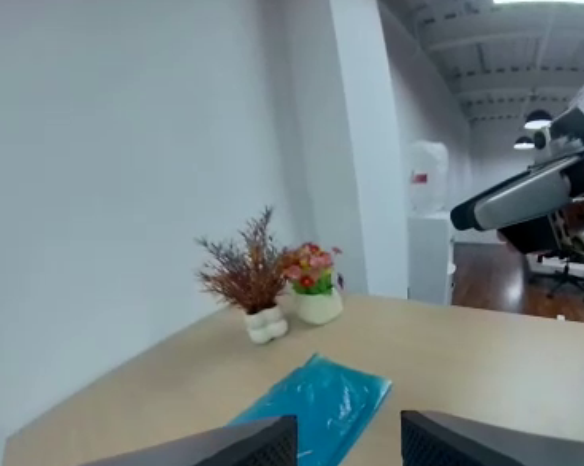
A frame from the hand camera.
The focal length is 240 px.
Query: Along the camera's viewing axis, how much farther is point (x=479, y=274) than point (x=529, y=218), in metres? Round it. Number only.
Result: 2.24
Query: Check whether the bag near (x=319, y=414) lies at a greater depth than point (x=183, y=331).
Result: no
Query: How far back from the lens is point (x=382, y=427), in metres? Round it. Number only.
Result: 0.23
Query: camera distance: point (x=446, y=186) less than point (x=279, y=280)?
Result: no
